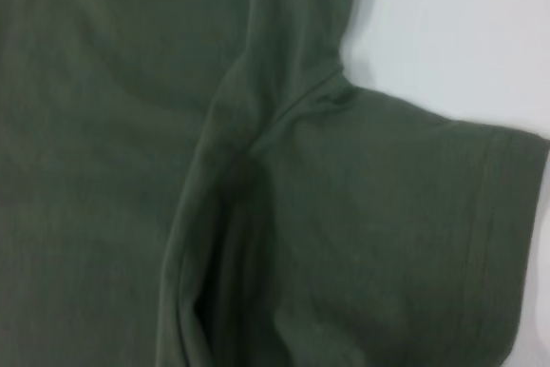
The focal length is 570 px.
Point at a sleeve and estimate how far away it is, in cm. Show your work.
Pixel: (382, 217)
Opposite edges: (231, 210), (526, 261)
Apparent span = sqrt((526 - 231)^2 + (261 - 210)^2) = 299 px
Physical span ≈ 11.6 cm
Distance = focal length * physical span / apparent span = 570 * 11.6 / 299 = 22.1 cm
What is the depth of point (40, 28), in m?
0.347
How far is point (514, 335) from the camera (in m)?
0.201
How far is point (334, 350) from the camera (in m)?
0.219
